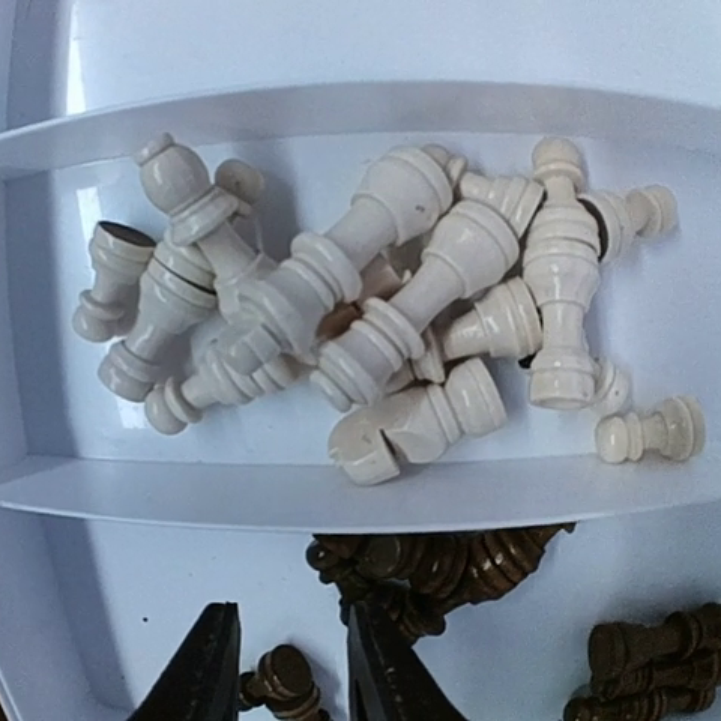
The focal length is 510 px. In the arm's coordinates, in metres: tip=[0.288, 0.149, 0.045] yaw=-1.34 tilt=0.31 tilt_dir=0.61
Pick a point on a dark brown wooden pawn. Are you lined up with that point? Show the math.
Dark brown wooden pawn: pixel (619, 646)
Going straight down, the gripper lands at: (305, 567)
Gap right in the image ~ 0.088 m
Gap up in the image ~ -0.030 m
Image right, in the arm's axes = (cos(yaw), sin(yaw)) = (cos(-1.34), sin(-1.34)) = (0.229, -0.973)
Image up, in the arm's axes = (-sin(yaw), cos(yaw)) = (0.973, 0.229)
Move = gap right * image right + gap up * image up = 0.088 * (0.229, -0.973) + (-0.030) * (0.973, 0.229) = (-0.009, -0.092) m
Goal = tip + move = (0.288, 0.149) + (-0.009, -0.092) = (0.279, 0.057) m
Length of the move = sqrt((-0.009)**2 + (-0.092)**2) = 0.092 m
Lined up (within 0.02 m)? 0.092 >= 0.02, so no
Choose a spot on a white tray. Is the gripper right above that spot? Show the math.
White tray: pixel (23, 93)
Going straight down, the gripper lands at: (305, 567)
Gap right in the image ~ -0.076 m
Gap up in the image ~ 0.125 m
Image right, in the arm's axes = (cos(yaw), sin(yaw)) = (cos(-1.34), sin(-1.34)) = (0.229, -0.973)
Image up, in the arm's axes = (-sin(yaw), cos(yaw)) = (0.973, 0.229)
Move = gap right * image right + gap up * image up = -0.076 * (0.229, -0.973) + 0.125 * (0.973, 0.229) = (0.104, 0.103) m
Goal = tip + move = (0.288, 0.149) + (0.104, 0.103) = (0.392, 0.252) m
Length of the move = sqrt(0.104**2 + 0.103**2) = 0.146 m
Lined up (within 0.02 m)? 0.146 >= 0.02, so no
